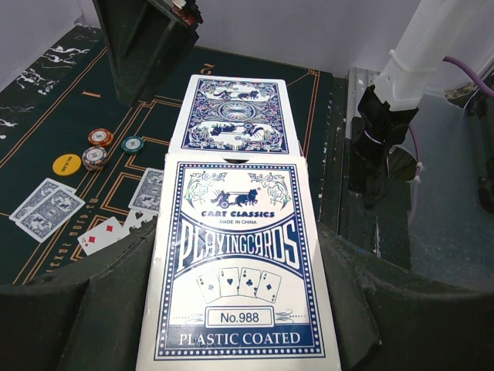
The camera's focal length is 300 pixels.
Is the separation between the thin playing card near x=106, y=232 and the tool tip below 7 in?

no

